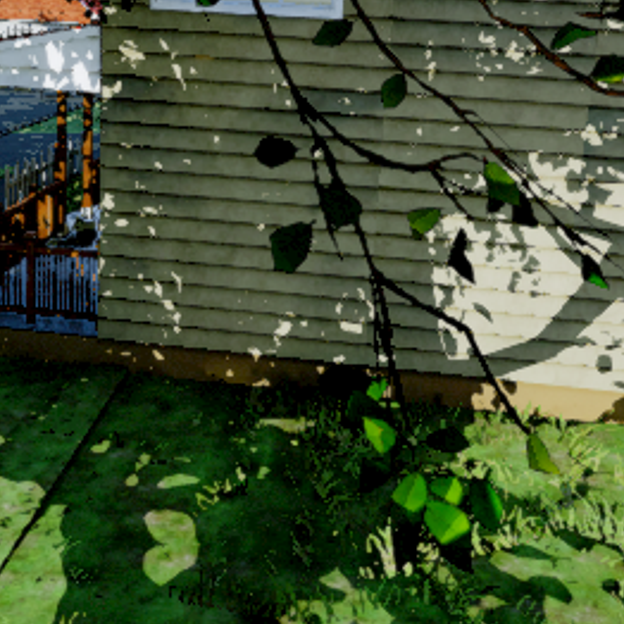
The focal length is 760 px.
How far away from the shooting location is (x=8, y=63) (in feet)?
25.1

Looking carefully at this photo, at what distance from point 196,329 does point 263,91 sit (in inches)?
109

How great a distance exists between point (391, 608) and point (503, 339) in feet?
11.0

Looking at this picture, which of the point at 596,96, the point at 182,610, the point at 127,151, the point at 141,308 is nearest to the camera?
the point at 182,610

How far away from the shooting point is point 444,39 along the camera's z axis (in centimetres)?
729

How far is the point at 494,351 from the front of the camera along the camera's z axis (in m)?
8.54

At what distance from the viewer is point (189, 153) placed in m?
7.91

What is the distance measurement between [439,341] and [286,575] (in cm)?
318

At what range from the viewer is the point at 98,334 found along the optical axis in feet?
28.8

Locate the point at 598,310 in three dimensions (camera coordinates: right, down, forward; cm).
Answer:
(296, -10, 830)

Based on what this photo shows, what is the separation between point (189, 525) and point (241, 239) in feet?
9.58

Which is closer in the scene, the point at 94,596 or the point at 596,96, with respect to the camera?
the point at 94,596

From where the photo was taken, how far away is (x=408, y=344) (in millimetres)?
8572

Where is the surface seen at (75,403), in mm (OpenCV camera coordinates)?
(-2477, 871, 8177)

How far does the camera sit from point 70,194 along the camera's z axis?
15.7 m

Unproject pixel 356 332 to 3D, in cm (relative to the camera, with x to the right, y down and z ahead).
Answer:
(46, 14, 856)

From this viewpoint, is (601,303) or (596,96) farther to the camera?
(601,303)

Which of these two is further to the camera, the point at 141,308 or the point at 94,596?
the point at 141,308

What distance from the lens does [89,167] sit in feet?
41.6

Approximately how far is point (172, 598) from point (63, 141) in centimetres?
760

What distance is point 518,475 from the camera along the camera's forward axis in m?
7.77

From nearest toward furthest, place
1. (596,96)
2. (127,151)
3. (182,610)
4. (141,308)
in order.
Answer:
(182,610), (596,96), (127,151), (141,308)

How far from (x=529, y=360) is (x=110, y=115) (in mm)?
5184
